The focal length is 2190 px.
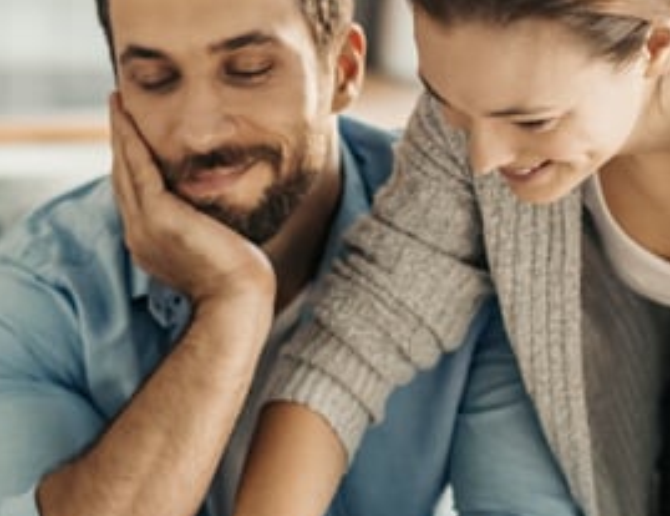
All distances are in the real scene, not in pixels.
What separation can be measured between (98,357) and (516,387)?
1.18 feet

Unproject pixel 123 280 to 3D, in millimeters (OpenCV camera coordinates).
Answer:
(-182, 19, 1880)

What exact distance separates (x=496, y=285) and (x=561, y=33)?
1.12 ft

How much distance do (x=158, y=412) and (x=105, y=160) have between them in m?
1.79

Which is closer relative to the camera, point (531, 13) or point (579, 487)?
point (531, 13)

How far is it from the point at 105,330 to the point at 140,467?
0.62 ft

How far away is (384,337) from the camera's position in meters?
1.78

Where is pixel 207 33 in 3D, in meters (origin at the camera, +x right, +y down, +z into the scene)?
(-0.10, -0.18, 1.80)

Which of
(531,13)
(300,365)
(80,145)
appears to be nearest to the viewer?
(531,13)

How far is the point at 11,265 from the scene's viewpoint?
6.07 ft

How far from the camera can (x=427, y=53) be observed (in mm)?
1580

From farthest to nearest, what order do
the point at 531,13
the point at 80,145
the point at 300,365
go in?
the point at 80,145 > the point at 300,365 > the point at 531,13

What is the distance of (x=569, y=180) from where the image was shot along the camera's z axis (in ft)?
5.22

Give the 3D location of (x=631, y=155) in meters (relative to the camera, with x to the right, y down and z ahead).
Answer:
(0.24, -0.08, 1.80)

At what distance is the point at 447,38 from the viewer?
60.9 inches

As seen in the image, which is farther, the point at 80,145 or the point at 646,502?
the point at 80,145

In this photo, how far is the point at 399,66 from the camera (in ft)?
13.4

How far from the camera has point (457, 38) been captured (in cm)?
154

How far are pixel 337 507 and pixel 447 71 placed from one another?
0.51 m

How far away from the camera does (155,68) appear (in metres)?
1.82

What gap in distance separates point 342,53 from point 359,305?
0.25 meters

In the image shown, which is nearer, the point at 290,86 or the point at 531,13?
the point at 531,13

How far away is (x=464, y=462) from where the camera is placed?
6.18 feet
